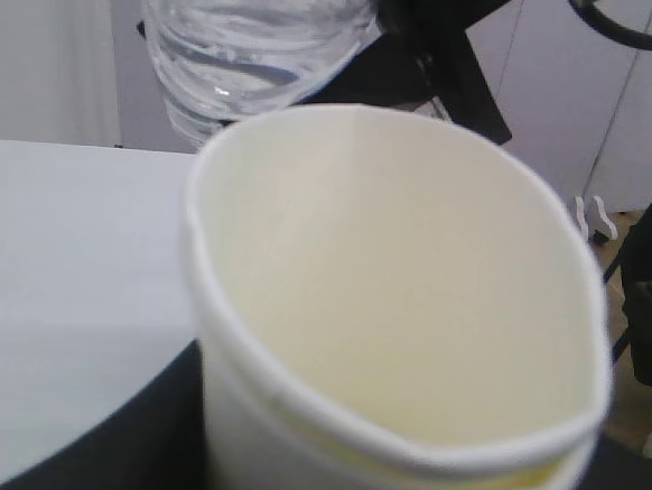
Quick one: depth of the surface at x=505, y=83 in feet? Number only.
5.4
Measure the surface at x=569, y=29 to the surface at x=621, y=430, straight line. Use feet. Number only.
3.6
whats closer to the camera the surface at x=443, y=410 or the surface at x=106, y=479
surface at x=106, y=479
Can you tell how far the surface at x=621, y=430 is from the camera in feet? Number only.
4.0
